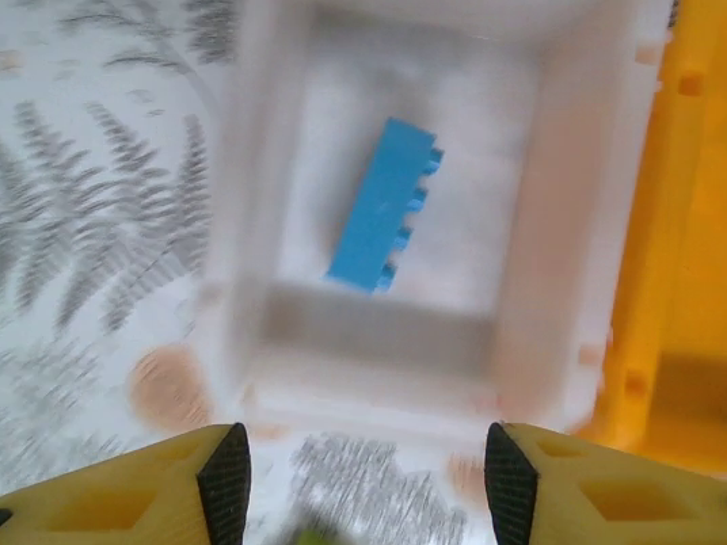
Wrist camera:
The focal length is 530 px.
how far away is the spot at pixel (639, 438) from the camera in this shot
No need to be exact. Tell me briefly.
About 16 cm.
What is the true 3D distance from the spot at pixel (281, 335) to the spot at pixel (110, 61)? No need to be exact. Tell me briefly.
Straight line: 14 cm.
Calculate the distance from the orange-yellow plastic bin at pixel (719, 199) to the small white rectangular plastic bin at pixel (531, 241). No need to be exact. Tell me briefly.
approx 10 cm
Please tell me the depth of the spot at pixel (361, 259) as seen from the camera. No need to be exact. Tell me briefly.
20 cm or so.
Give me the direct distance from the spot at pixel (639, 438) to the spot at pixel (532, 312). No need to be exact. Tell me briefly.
It's about 5 cm.
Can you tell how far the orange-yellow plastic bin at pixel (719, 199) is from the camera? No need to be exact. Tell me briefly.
23 cm or so.
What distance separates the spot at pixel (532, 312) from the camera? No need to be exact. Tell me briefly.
Around 19 cm.
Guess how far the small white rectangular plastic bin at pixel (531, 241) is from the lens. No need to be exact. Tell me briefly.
The depth is 20 cm.
